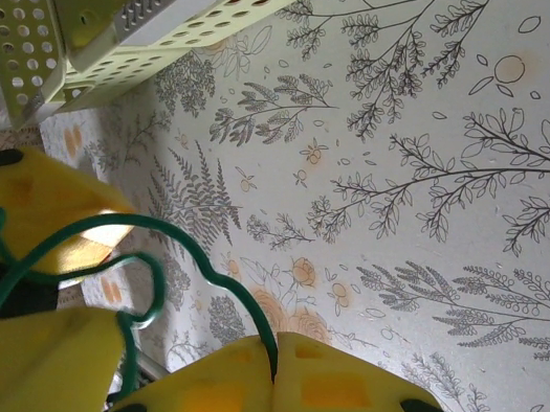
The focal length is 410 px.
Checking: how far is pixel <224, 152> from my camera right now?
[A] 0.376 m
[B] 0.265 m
[B]
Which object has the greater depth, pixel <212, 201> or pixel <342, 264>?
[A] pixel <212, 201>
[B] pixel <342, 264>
[A]
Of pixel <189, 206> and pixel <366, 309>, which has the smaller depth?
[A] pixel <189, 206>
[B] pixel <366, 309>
[B]
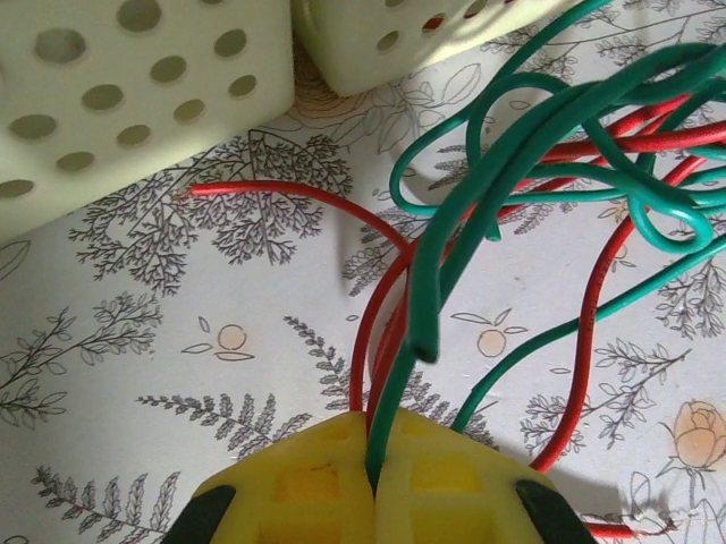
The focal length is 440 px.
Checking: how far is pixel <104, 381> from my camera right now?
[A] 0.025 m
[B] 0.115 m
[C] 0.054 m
[B]
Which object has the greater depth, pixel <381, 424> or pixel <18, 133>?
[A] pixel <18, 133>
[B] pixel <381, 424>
[A]
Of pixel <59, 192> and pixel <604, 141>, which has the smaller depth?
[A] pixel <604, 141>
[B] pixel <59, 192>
[A]
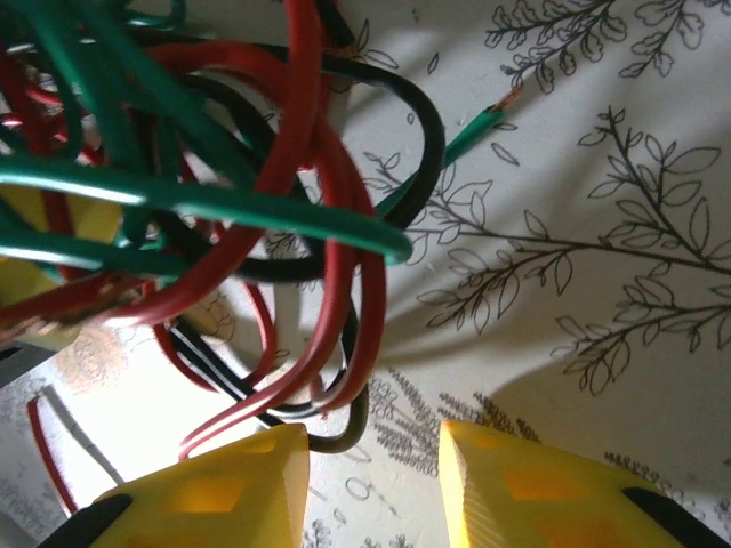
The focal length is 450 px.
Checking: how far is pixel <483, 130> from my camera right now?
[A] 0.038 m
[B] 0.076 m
[B]
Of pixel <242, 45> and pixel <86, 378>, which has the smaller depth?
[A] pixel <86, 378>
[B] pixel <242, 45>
[B]
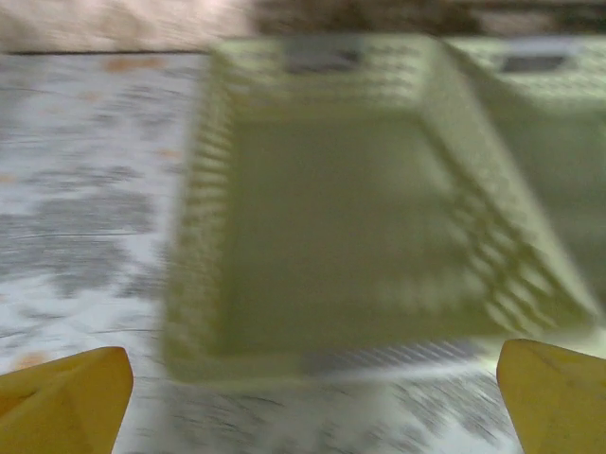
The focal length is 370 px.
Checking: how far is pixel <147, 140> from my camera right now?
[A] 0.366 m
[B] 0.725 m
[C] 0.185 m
[A]
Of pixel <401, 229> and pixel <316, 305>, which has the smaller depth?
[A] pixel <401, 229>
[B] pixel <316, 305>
[B]
